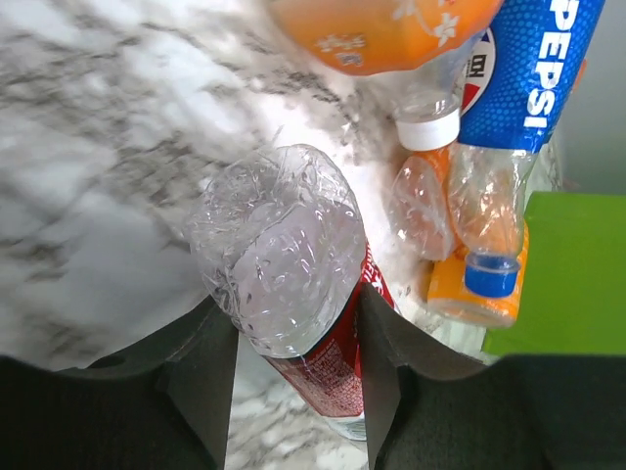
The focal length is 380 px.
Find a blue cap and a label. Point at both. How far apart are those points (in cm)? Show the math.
Blue cap: at (490, 274), depth ≈ 23.2 cm
Label: at (540, 38), depth ≈ 16.8 cm
Offset across the image ≈ 11.1 cm
Depth offset = 23.2 - 16.8 = 6.4 cm
Distance = √(offset across the image² + depth offset²) = √(11.1² + 6.4²) = 12.8 cm
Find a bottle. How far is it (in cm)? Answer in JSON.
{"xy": [281, 252], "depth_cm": 10.6}
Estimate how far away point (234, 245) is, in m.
0.104
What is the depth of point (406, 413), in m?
0.062
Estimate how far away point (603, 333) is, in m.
0.378
